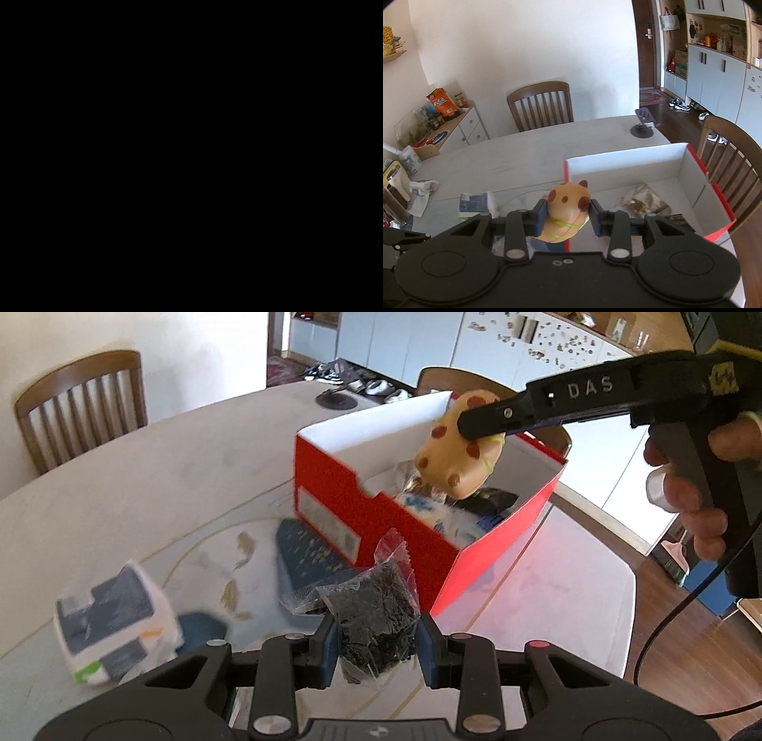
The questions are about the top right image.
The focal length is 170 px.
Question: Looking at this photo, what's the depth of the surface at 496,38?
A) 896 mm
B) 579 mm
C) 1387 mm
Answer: A) 896 mm

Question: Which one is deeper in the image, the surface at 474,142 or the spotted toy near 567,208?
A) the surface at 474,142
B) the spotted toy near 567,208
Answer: A) the surface at 474,142

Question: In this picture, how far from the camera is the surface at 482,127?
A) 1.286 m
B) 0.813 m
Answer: A) 1.286 m

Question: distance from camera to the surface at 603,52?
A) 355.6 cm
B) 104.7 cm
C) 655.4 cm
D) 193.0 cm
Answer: B) 104.7 cm

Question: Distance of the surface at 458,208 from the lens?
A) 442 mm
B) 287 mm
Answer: A) 442 mm

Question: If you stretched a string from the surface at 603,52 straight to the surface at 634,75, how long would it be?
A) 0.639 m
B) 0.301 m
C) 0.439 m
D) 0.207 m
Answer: B) 0.301 m

